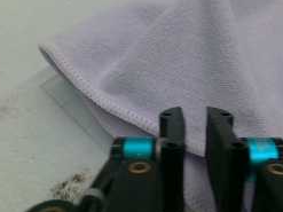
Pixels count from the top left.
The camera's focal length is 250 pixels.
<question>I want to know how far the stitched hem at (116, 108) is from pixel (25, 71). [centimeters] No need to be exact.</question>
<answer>9 centimeters</answer>
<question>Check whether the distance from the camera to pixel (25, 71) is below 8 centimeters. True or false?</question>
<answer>False</answer>
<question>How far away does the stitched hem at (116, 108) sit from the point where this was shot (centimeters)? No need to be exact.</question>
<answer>13 centimeters</answer>
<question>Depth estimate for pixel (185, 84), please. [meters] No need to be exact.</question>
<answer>0.14 meters</answer>
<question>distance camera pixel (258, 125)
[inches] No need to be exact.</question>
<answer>5 inches</answer>
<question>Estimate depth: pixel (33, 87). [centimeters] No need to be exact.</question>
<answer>18 centimeters</answer>
